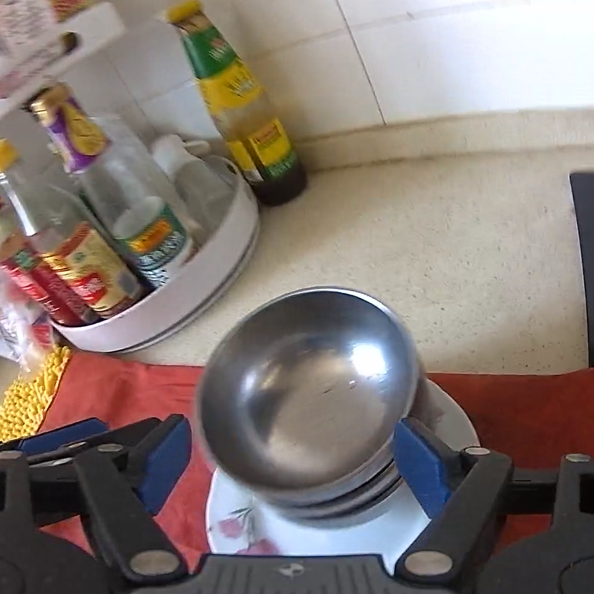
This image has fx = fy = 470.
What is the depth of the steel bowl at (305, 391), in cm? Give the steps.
Actual span ≈ 11.0 cm
Opposite edges: (248, 487), (373, 298)
Span in the image = √((373 - 248)² + (487 - 298)²) = 227 px
Depth = focal length × actual span / span in the image = 470 × 11.0 / 227 = 22.8 cm
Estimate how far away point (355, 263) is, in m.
0.44
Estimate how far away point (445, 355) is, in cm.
33.5
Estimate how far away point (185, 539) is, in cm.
31.5
